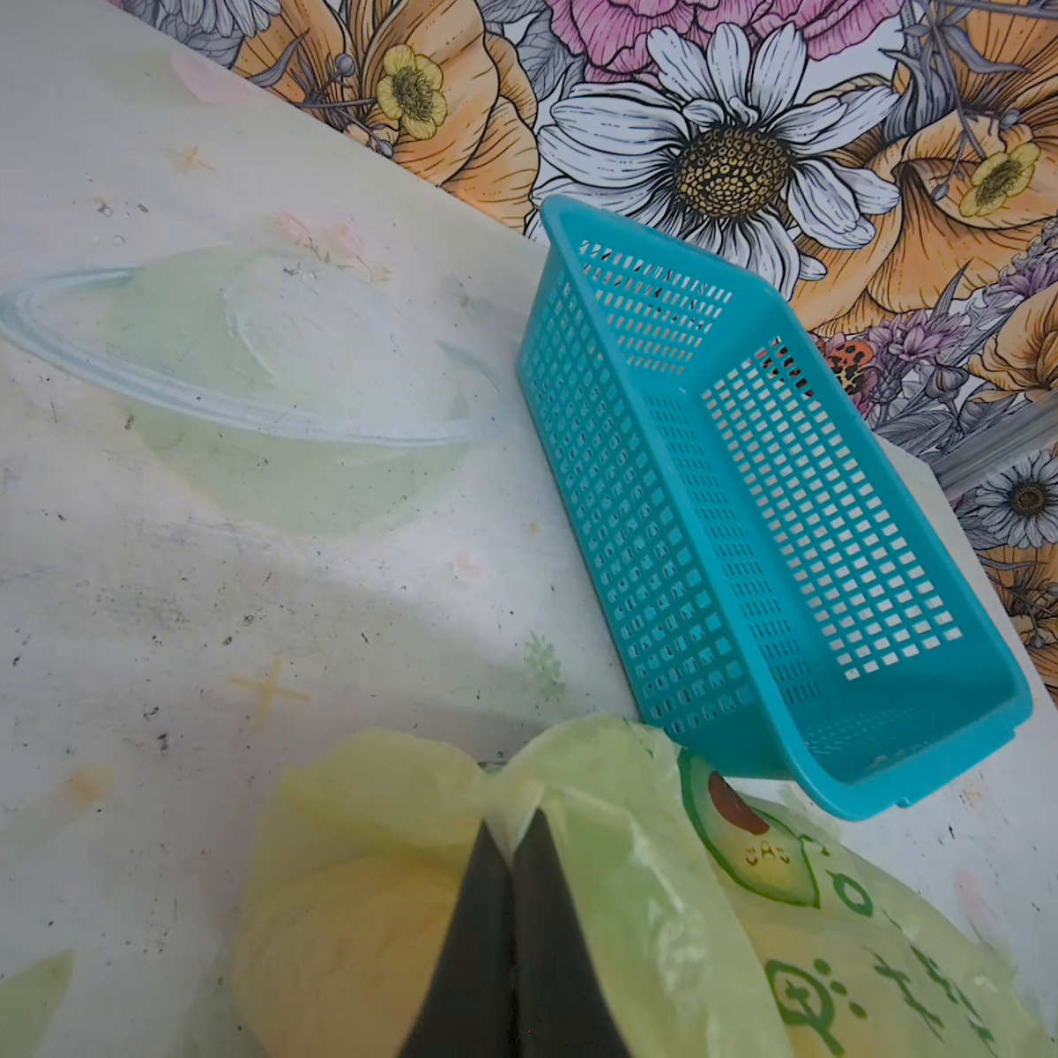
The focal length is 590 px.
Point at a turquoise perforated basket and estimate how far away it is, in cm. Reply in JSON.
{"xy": [815, 655], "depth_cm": 45.3}
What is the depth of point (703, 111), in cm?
50.7
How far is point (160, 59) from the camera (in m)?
0.42
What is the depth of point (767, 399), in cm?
49.8
